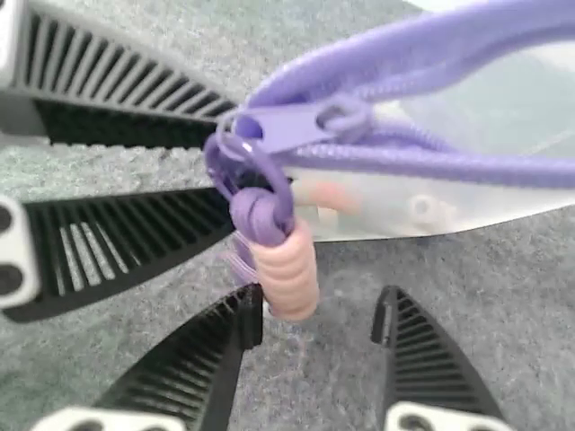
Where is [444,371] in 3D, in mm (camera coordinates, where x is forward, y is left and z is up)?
(91, -33, -35)

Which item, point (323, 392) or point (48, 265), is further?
point (323, 392)

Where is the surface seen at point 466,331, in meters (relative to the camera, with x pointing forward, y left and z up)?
(0.255, -0.107, -0.072)

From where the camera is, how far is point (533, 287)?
0.28 metres

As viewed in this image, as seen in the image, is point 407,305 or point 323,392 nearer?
point 407,305

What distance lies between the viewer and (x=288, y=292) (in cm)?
11.4

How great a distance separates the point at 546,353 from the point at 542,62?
0.997 ft

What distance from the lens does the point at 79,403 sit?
21.8cm

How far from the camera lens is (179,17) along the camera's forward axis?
40.5 centimetres

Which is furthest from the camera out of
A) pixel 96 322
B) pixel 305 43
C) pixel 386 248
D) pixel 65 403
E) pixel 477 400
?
pixel 305 43

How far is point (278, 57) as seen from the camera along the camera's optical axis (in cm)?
38.5

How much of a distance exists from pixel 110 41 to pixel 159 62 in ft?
0.04

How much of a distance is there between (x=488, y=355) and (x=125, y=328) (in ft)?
0.72

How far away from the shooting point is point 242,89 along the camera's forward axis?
357 millimetres

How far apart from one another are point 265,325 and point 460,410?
0.581 ft

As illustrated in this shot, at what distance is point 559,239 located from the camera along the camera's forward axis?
0.977ft

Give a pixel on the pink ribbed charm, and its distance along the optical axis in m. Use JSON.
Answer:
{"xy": [287, 274], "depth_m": 0.114}

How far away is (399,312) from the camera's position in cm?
11.6
